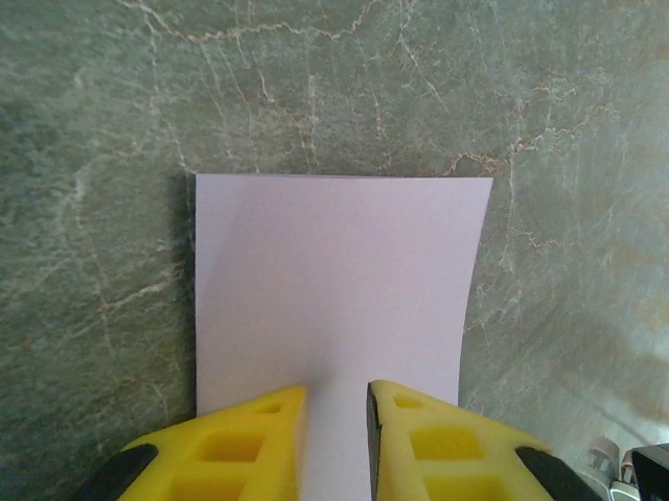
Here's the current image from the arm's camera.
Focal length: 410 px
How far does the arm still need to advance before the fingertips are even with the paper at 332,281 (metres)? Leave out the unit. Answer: 0.014
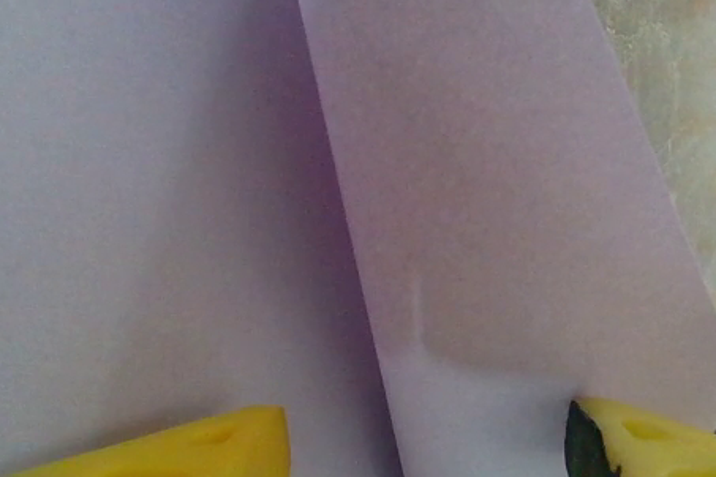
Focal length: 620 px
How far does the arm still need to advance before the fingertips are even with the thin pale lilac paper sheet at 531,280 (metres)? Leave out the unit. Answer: 0.017
